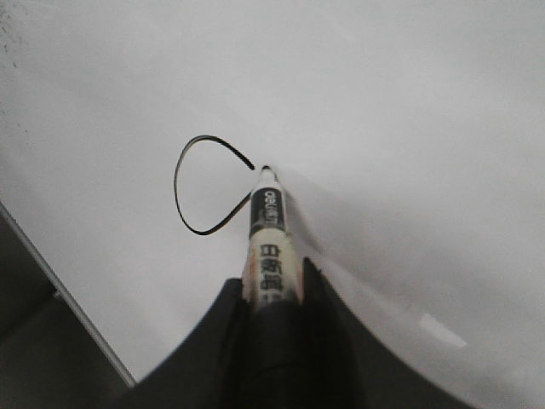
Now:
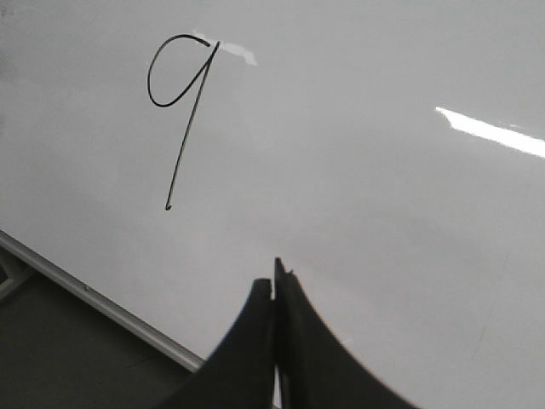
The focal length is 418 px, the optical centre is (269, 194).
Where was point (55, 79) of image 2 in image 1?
[79, 145]
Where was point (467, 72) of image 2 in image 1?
out of view
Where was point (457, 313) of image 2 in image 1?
out of view
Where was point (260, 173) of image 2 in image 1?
hidden
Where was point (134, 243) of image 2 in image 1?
hidden
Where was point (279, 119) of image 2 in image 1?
hidden
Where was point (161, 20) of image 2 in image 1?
[185, 103]
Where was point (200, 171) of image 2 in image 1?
hidden
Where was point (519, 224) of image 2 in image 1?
out of view
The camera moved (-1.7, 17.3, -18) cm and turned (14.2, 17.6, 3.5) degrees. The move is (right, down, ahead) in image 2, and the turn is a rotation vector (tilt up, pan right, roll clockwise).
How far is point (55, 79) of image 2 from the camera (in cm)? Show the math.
Same point in image 1: (79, 145)
Lens distortion: small
Corrected for the turn = (79, 145) rotated by (-14.2, -17.6, -3.5) degrees = (-110, 270)
Parallax in y = 270 − 79 = 191 px
Pixels from centre = 270 − 194 = 76 px
Depth = (focal length × move down − pixels from centre × move ahead) ÷ parallax = (418 × 17.3 − 76 × (-18)) ÷ 191 = (7231.4 − (-1368)) ÷ 191 = 8599.4 ÷ 191 = 45.0 cm
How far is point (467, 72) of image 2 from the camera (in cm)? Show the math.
Same point in image 1: out of view, so can't triangulate
Depth by eye ≈ 29.3 cm
